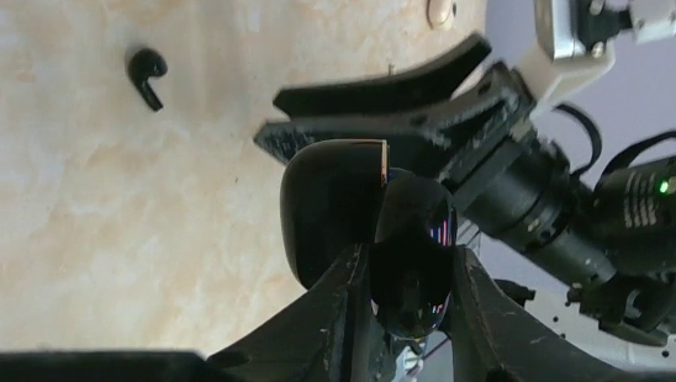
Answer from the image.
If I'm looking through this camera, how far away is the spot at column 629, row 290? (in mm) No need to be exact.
It's roughly 292 millimeters from the lens.

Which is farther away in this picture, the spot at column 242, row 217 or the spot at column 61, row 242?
It's the spot at column 242, row 217.

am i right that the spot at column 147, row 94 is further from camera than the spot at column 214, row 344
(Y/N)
N

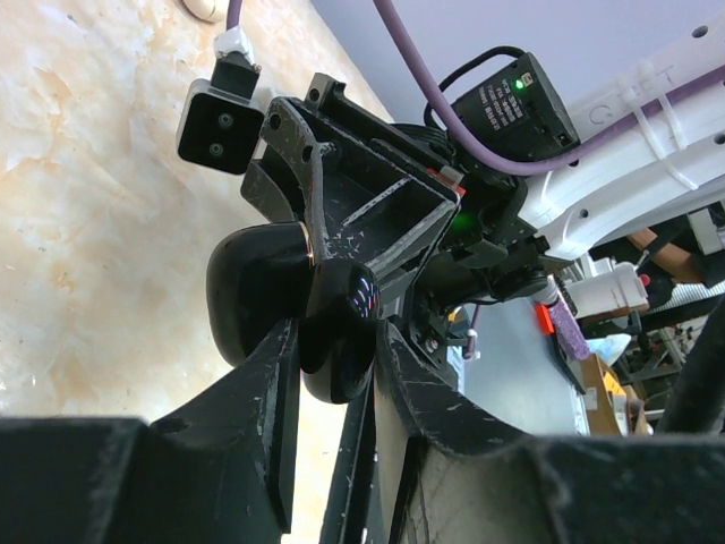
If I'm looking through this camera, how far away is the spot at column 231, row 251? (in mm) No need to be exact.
It's roughly 140 millimeters from the lens.

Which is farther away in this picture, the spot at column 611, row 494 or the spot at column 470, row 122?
It's the spot at column 470, row 122.

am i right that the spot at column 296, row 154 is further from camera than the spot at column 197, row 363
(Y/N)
N

